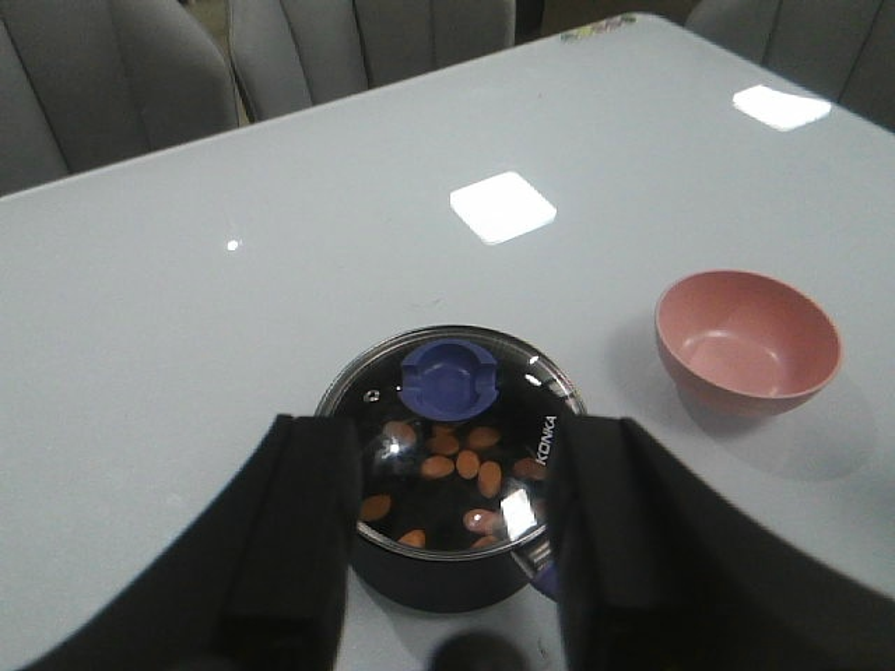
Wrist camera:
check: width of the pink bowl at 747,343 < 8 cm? no
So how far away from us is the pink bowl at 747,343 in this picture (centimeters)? about 56.9 cm
